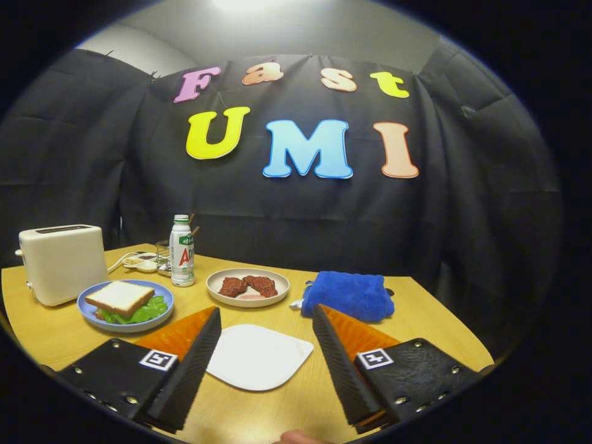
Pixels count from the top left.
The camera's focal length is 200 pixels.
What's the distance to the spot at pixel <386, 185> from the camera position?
29.0 inches
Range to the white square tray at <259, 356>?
8.8 inches
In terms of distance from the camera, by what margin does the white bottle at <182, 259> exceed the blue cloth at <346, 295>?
2.8 inches
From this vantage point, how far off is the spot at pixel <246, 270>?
22.8 inches
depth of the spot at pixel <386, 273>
29.6 inches
